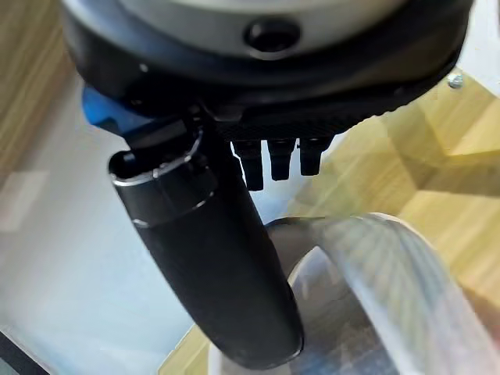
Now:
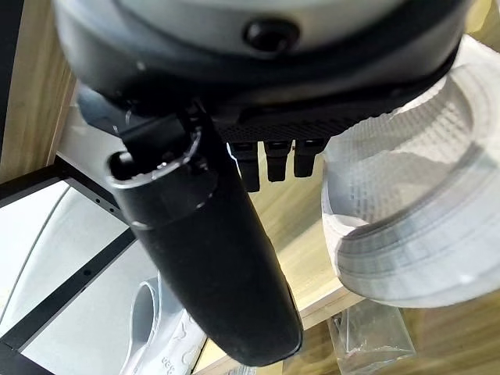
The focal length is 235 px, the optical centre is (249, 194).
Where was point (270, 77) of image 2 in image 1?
on the gripper
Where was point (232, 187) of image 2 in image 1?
on the gripper
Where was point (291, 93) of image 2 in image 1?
on the gripper
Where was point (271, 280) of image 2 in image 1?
on the gripper
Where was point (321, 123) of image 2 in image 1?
on the gripper
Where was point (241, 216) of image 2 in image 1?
on the gripper
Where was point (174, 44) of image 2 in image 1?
on the gripper
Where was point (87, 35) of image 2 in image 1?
on the gripper
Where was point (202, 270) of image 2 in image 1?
on the gripper
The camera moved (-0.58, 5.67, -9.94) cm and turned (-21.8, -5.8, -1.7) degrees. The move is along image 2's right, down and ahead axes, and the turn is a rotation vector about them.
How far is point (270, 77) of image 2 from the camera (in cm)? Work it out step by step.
In image 1: it moves with the camera, so can't triangulate
Depth by eye ≈ 4.6 cm
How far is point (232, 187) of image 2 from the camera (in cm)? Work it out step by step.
In image 1: it moves with the camera, so can't triangulate
Depth by eye ≈ 6.4 cm
